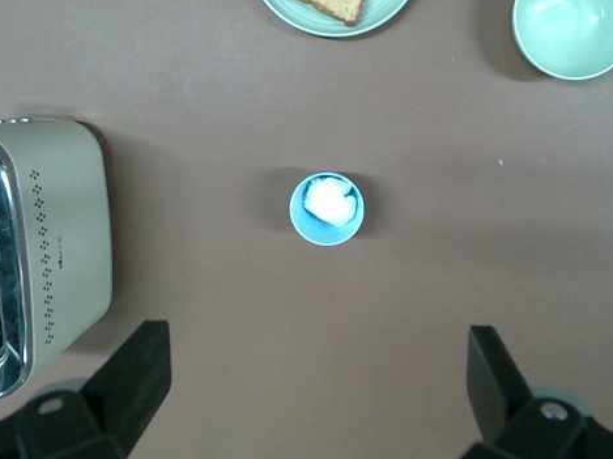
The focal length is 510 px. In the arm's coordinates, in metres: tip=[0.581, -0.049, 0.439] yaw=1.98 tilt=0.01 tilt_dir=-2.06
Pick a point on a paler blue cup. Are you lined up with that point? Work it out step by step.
Paler blue cup: at (314, 230)
Spot straight below the gripper: (345, 188)
Gap right in the picture ≈ -0.035 m
Gap up in the picture ≈ -0.044 m
Picture right, in the arm's axes = (cos(yaw), sin(yaw)) = (cos(1.98), sin(1.98)) = (-0.398, 0.917)
Picture up, in the arm's axes = (-sin(yaw), cos(yaw)) = (-0.917, -0.398)
Move = gap right × picture right + gap up × picture up = -0.035 × (-0.398, 0.917) + (-0.044) × (-0.917, -0.398) = (0.054, -0.015) m
Goal = tip + move = (0.581, -0.049) + (0.054, -0.015) = (0.635, -0.064) m
Distance to move = √(0.054² + (-0.015)²) = 0.056 m
Lined up (within 0.02 m)? 0.056 ≥ 0.02, so no
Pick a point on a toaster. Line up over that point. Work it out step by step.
Toaster: at (21, 241)
Spot straight below the gripper: (345, 188)
Gap right in the picture ≈ -0.282 m
Gap up in the picture ≈ -0.025 m
Picture right, in the arm's axes = (cos(yaw), sin(yaw)) = (cos(1.98), sin(1.98)) = (-0.398, 0.917)
Picture up, in the arm's axes = (-sin(yaw), cos(yaw)) = (-0.917, -0.398)
Move = gap right × picture right + gap up × picture up = -0.282 × (-0.398, 0.917) + (-0.025) × (-0.917, -0.398) = (0.135, -0.249) m
Goal = tip + move = (0.581, -0.049) + (0.135, -0.249) = (0.716, -0.298) m
Distance to move = √(0.135² + (-0.249)²) = 0.283 m
Lined up already (within 0.02 m)? 0.283 ≥ 0.02, so no
